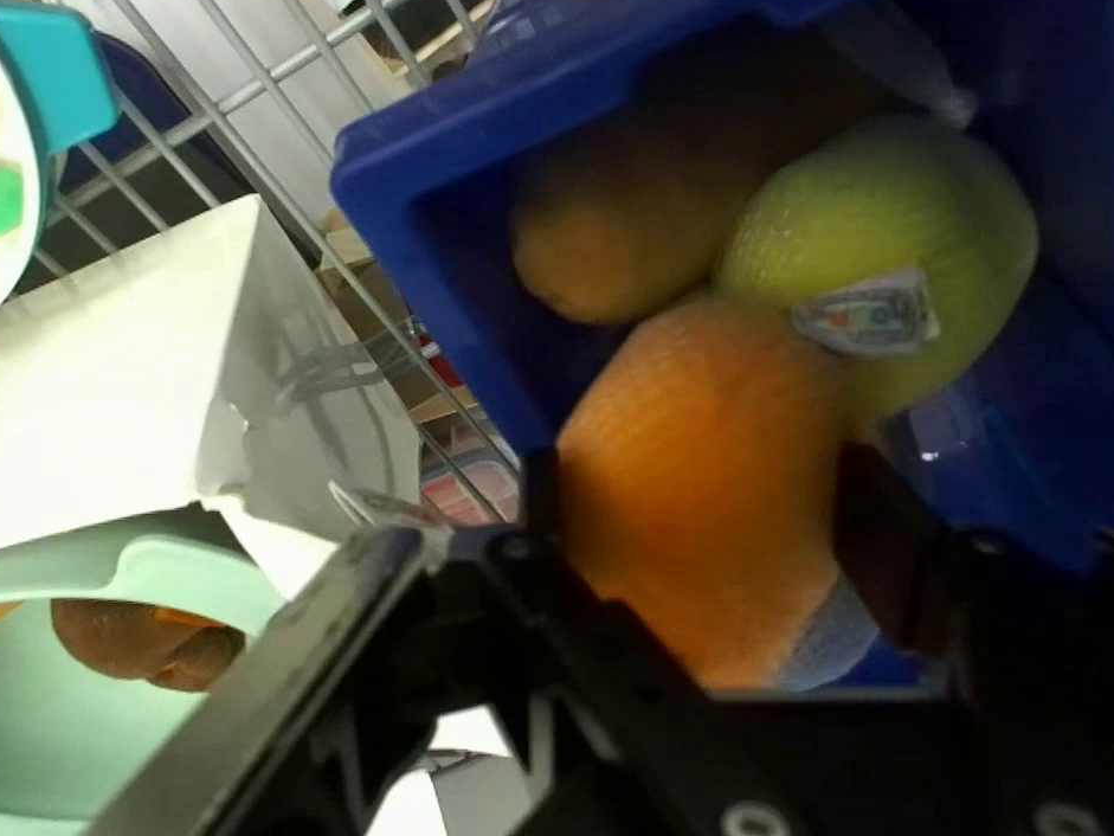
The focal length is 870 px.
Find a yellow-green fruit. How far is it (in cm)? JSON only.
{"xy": [902, 198], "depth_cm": 16.6}
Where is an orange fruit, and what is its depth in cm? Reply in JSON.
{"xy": [702, 435], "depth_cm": 14.9}
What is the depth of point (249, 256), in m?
0.255
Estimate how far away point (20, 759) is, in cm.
26.1
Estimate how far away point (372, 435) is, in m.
0.304
